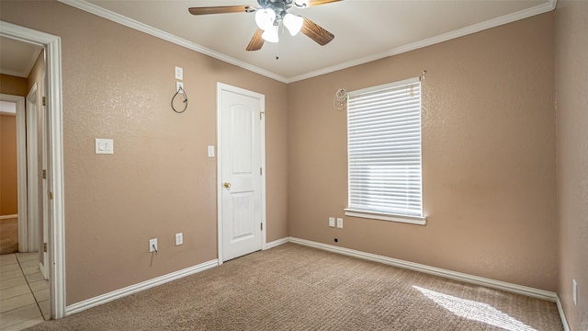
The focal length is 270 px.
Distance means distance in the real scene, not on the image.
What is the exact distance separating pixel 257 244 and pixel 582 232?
3.22 meters

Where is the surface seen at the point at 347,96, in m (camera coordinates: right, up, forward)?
(0.71, 0.92, 3.65)

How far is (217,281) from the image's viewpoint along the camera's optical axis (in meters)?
2.83

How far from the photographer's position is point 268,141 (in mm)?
4051

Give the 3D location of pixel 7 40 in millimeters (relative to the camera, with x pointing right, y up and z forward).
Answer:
(-2858, 1243, 2738)

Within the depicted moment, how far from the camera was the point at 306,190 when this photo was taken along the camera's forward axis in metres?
4.13

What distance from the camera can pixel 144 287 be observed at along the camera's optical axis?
8.72ft

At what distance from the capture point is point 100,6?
7.66 feet

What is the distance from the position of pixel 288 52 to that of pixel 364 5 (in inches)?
46.4

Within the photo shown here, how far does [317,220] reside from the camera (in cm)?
400

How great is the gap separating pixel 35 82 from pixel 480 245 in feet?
17.1

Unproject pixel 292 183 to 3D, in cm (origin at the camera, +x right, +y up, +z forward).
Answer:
(-2, -28, 431)

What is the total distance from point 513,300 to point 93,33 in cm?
429

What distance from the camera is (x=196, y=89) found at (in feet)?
10.2

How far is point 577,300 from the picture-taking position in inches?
64.4

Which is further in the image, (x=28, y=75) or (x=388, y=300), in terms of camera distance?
(x=28, y=75)

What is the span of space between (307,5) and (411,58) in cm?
179

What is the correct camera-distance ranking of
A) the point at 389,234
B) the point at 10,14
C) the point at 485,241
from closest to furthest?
1. the point at 10,14
2. the point at 485,241
3. the point at 389,234

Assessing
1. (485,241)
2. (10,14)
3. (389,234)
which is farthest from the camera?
(389,234)

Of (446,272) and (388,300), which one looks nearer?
(388,300)

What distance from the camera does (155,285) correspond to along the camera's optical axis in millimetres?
2734

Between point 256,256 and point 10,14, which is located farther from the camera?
point 256,256

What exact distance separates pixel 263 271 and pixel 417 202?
191 cm
